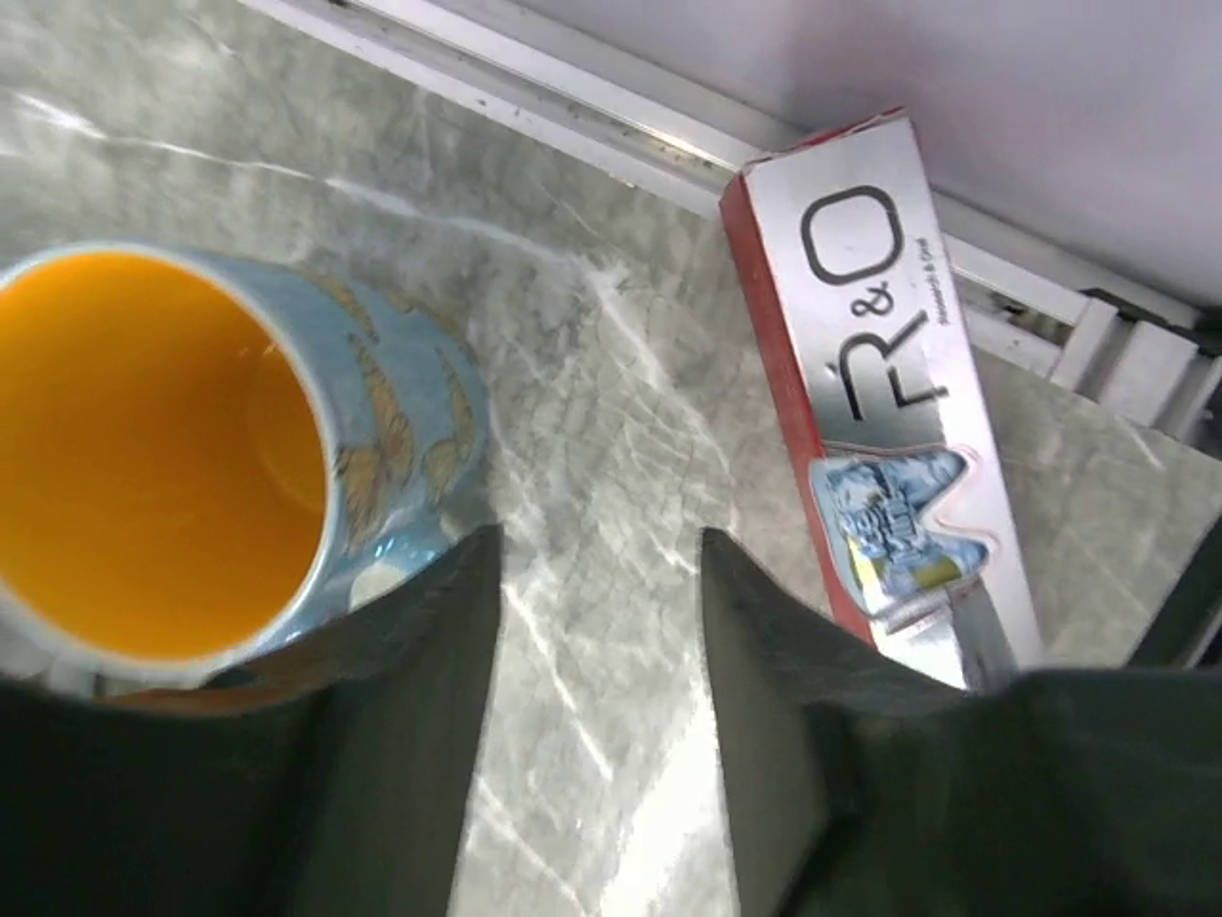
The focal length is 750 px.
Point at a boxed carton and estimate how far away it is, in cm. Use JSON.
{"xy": [837, 247], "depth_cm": 20.1}
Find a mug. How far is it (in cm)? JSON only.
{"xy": [235, 434], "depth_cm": 23.7}
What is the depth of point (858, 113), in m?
0.23
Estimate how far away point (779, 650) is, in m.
0.09
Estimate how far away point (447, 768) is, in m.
0.11
